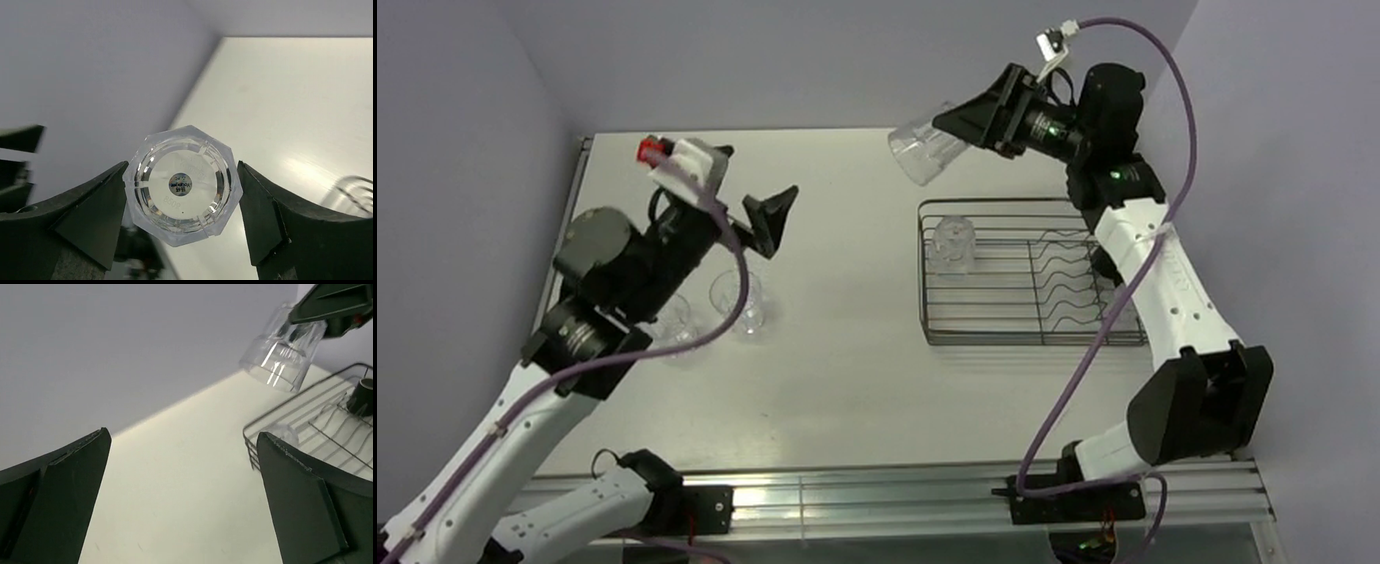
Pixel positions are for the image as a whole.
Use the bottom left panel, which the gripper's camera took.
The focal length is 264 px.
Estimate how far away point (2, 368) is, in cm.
50.6
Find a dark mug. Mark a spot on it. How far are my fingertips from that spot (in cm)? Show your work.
Where the fingertips would meet: at (182, 435), depth ~ 14.9 cm
Dark mug: at (367, 396), depth ~ 62.4 cm
Ahead = object depth - fingertip depth = 62.4 - 14.9 = 47.5 cm
Right of the fingertips ~ 42.5 cm
Down from the fingertips ~ -3.7 cm
Distance = sqrt(ahead**2 + right**2 + down**2) = sqrt(47.5**2 + 42.5**2 + (-3.7)**2) = 63.8 cm
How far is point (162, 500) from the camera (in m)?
0.582
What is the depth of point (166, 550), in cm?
50.1
